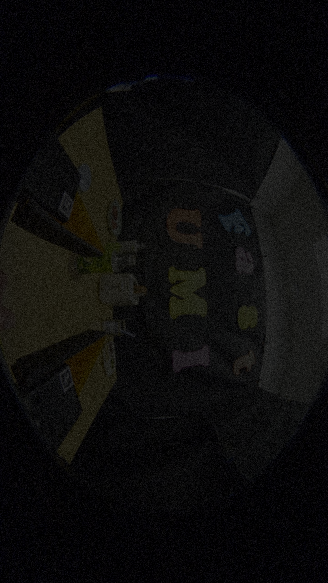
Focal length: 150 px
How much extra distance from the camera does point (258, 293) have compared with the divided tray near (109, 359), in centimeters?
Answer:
40.5 centimeters, approximately.
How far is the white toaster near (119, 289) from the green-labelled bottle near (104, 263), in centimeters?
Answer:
Around 22.9 centimeters.
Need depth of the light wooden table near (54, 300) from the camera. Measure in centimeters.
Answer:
26.7 centimeters or so.
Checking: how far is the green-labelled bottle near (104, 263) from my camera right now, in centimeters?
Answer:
Close to 36.0 centimeters.
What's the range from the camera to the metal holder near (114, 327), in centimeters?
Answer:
Close to 61.1 centimeters.
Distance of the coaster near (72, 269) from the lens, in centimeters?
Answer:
Maybe 35.1 centimeters.
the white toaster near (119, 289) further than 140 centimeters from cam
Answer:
No
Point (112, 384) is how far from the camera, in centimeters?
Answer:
The depth is 60.9 centimeters.
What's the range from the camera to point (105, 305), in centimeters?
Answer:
Around 65.0 centimeters.
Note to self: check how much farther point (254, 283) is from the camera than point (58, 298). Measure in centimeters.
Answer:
Looks like 72.3 centimeters.
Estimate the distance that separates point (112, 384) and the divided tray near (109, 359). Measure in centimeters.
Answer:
The distance is about 16.1 centimeters.
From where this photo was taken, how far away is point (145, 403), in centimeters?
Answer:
77.6 centimeters or so.
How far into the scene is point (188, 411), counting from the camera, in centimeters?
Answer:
Maybe 77.6 centimeters.
